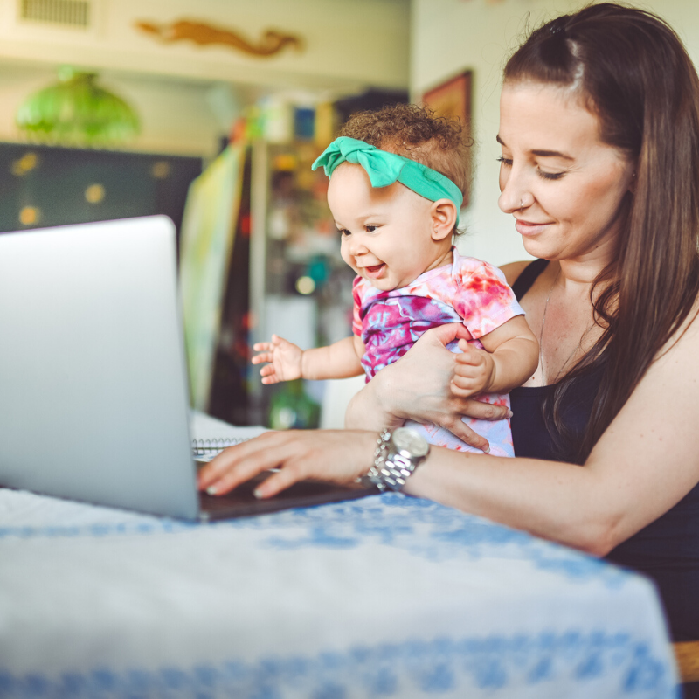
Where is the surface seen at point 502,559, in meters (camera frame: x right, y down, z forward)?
(0.11, 0.15, 0.51)

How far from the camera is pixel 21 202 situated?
4.07 meters

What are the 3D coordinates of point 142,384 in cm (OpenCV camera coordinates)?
(-18, 3, 60)

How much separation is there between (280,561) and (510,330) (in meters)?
0.68

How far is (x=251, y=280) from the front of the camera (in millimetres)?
4148

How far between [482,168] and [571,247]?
2.07 meters

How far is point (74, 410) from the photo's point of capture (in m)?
0.67

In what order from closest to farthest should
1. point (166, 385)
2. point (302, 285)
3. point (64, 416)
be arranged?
1. point (166, 385)
2. point (64, 416)
3. point (302, 285)

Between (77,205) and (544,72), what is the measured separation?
3723 mm

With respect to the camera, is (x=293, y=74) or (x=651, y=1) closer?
(x=651, y=1)

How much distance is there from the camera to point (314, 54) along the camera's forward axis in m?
4.41

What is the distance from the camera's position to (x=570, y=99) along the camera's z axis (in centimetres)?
103

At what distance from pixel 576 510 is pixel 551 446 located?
0.36 metres

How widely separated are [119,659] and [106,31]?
4355mm

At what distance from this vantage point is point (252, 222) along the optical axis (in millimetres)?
4094

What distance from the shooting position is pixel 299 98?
4273mm

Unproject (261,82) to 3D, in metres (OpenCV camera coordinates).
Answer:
(-0.54, -1.66, 4.35)

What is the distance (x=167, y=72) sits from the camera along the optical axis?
13.7 feet

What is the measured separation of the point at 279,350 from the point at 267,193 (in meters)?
2.89

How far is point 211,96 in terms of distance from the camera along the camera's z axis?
5461 millimetres

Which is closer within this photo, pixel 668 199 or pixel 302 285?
pixel 668 199

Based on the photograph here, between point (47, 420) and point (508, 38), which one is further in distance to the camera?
point (508, 38)

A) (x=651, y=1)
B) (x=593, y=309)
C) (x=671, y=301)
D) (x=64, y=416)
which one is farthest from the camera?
(x=651, y=1)
